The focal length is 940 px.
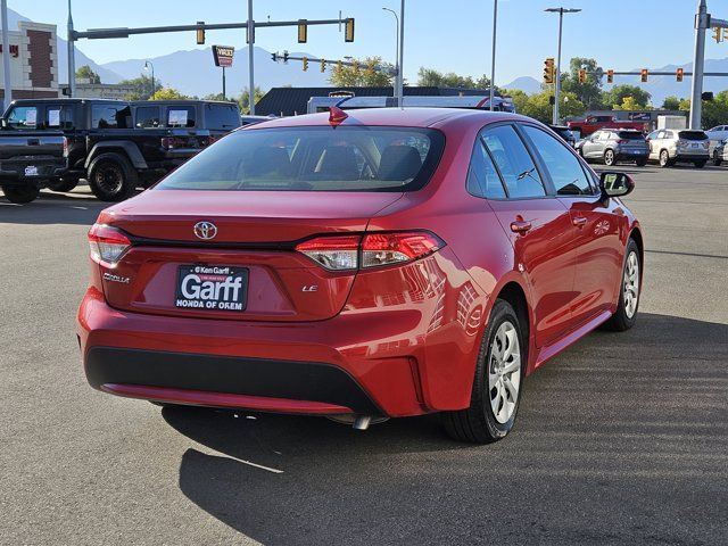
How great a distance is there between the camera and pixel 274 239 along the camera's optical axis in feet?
12.5

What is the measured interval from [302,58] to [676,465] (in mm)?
56880

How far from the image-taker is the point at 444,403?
4.05 meters

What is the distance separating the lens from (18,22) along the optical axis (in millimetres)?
58219

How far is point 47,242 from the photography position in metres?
12.2

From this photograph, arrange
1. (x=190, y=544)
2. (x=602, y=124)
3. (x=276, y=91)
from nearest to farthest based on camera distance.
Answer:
(x=190, y=544) → (x=602, y=124) → (x=276, y=91)

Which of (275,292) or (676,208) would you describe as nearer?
(275,292)

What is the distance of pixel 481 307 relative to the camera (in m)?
4.15

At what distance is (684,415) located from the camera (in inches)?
193

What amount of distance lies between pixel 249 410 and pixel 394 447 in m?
0.84

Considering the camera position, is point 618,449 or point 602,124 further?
point 602,124

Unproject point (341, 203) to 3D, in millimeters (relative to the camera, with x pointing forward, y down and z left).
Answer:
(3965, -295, 93)

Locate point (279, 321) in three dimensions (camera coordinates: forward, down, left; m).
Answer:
(3.82, 0.20, 0.34)

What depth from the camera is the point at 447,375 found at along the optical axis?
13.1ft

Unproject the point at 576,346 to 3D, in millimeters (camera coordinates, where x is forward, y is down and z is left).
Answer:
(6484, 506, -1462)

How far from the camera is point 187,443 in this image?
4523 mm

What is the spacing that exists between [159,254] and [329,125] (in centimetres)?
133

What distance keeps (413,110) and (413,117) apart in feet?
1.04

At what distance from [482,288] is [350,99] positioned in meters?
39.1

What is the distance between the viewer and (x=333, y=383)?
12.3ft

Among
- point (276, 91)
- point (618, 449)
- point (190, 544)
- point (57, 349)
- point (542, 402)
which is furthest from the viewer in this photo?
point (276, 91)

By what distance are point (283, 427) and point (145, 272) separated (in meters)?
1.16
